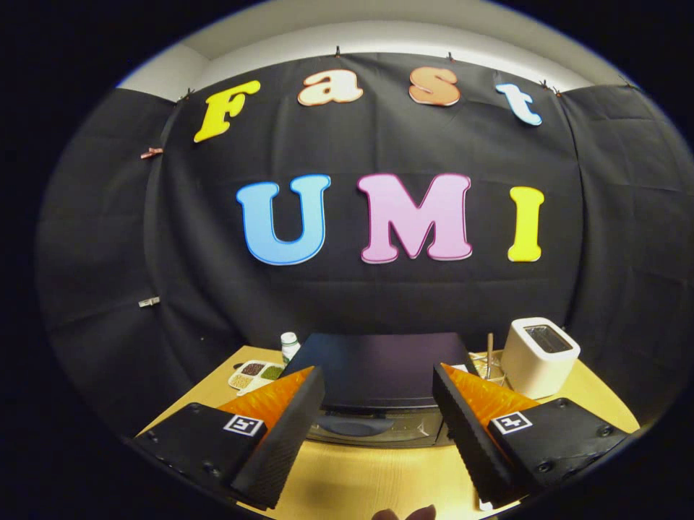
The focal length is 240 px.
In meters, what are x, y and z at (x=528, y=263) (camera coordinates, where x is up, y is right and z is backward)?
(-0.009, 0.646, -0.673)

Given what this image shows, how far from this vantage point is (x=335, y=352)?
0.437m

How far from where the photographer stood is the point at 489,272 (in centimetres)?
70.1

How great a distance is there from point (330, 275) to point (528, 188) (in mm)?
778

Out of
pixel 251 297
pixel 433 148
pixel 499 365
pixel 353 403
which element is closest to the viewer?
pixel 353 403

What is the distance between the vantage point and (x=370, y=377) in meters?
0.338

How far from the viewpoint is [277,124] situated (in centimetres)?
66.9

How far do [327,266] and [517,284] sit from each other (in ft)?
2.242

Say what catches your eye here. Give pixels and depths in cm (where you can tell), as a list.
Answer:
- white divided tray [256,375]: 58.1 cm
- small white bottle [288,345]: 54.5 cm
- white slot toaster [540,354]: 32.5 cm
- curved handle [355,425]
- person [426,514]
- pale wood-grain desk [375,480]

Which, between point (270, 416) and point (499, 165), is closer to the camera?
point (270, 416)

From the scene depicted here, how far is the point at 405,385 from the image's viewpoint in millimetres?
303

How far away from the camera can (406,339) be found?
454mm

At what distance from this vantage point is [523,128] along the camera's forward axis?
558 mm

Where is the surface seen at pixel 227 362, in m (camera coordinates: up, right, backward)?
(-0.392, -0.427, -0.668)

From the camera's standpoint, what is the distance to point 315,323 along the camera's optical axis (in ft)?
2.665

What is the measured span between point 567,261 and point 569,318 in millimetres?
324

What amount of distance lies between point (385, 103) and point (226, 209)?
68.0 cm

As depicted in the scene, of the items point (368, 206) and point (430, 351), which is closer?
point (430, 351)
